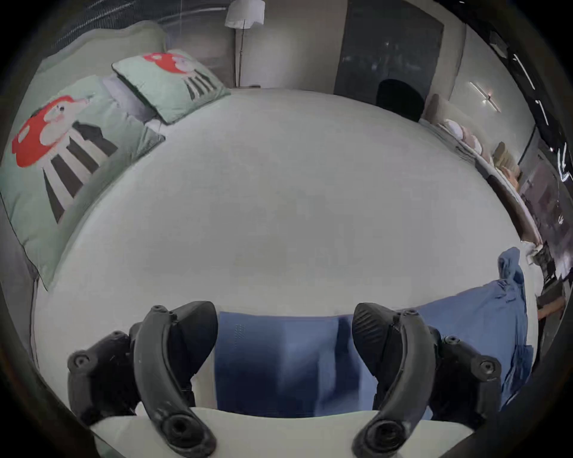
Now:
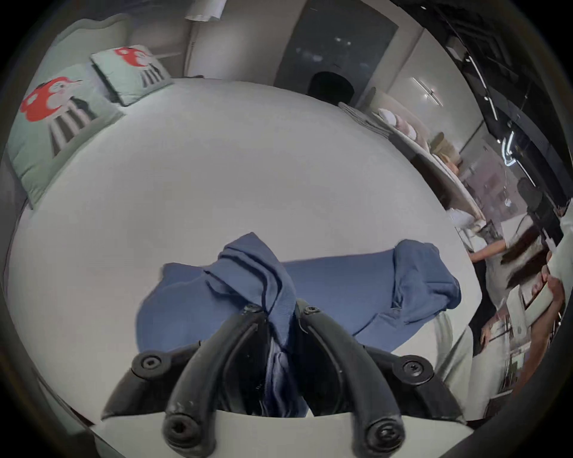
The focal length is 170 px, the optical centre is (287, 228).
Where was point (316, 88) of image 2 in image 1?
[384, 98]
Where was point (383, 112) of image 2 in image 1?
[449, 124]
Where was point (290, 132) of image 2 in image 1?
[428, 194]
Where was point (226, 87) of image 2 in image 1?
[302, 100]
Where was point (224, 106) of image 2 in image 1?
[322, 133]
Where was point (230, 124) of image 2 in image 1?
[356, 180]
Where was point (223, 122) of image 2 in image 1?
[345, 176]
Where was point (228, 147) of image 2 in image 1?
[384, 253]
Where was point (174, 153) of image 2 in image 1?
[288, 277]
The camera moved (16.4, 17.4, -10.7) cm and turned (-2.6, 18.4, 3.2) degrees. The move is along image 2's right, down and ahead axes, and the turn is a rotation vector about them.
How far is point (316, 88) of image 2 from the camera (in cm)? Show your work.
Same point in image 1: (384, 98)
Lens distortion: too large to triangulate
Depth by eye ≈ 138.5 cm
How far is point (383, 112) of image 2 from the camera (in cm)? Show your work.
Same point in image 1: (449, 124)
Lens distortion: too large to triangulate
Depth by eye ≈ 205.0 cm
